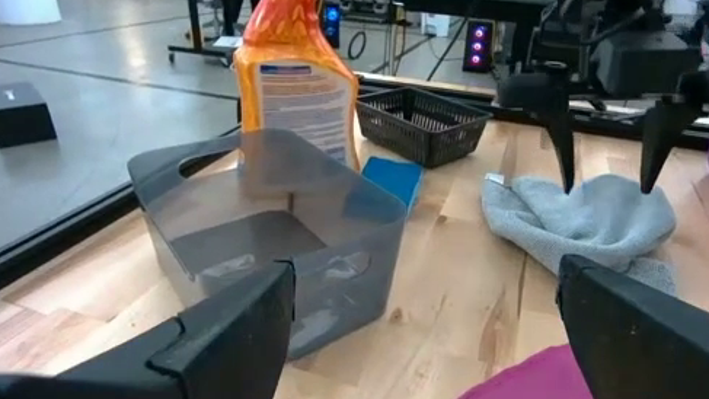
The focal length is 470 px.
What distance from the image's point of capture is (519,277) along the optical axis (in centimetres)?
37.9

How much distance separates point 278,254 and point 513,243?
0.686 feet

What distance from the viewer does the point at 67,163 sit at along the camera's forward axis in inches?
102.07

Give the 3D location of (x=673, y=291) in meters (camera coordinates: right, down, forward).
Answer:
(0.249, 0.072, 0.350)

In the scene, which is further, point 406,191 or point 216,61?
point 216,61

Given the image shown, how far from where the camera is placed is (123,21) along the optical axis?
536.8 centimetres

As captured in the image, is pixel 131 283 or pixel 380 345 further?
pixel 131 283

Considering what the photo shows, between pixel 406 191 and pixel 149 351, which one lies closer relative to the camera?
pixel 149 351

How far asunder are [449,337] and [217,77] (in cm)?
389.9

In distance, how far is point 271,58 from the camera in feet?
1.400

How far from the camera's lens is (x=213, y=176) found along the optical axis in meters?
0.423

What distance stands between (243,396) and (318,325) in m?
0.227

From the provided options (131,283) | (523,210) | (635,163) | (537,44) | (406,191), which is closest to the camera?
(131,283)

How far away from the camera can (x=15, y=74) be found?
3.807 metres

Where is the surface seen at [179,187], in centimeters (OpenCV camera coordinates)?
(-14.5, -1.0, 40.5)

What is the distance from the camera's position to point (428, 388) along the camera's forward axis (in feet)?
0.938

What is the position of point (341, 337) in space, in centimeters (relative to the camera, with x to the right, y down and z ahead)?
(-0.8, 9.3, 32.1)

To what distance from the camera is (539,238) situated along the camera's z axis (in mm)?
371

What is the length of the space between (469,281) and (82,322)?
0.925 feet

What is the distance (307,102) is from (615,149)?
0.441 m

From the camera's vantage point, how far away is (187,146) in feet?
1.334

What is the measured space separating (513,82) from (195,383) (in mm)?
362

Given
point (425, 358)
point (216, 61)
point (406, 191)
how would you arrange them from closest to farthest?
point (425, 358) < point (406, 191) < point (216, 61)
